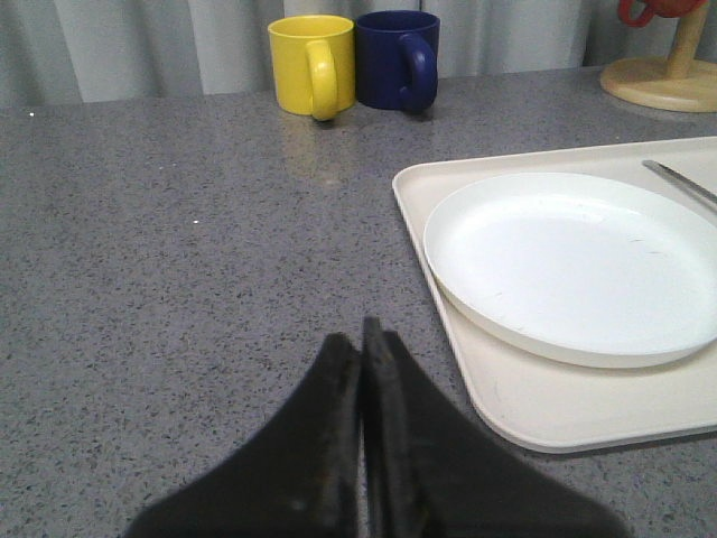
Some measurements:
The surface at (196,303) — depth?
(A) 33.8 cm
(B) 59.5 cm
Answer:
(A) 33.8 cm
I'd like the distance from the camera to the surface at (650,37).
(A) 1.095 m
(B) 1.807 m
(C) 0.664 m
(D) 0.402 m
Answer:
(C) 0.664 m
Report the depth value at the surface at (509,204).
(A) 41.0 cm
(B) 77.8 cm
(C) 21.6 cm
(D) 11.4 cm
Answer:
(A) 41.0 cm
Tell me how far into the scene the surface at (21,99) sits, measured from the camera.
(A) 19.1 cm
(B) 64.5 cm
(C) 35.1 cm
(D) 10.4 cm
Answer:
(B) 64.5 cm
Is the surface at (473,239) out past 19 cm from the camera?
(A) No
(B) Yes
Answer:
(B) Yes
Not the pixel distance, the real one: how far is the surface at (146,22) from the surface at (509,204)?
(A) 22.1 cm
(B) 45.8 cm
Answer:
(B) 45.8 cm
